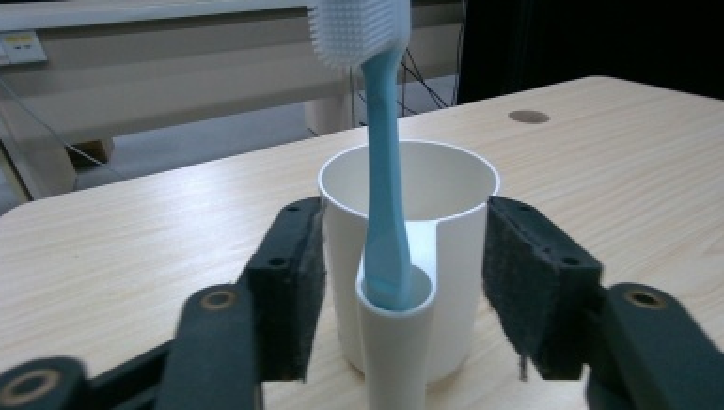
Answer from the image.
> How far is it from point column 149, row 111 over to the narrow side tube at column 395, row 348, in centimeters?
155
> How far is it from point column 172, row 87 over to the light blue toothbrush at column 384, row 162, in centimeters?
154
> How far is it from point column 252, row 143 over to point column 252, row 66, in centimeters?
72
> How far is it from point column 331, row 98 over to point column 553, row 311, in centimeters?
185
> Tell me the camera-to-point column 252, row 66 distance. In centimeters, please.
150
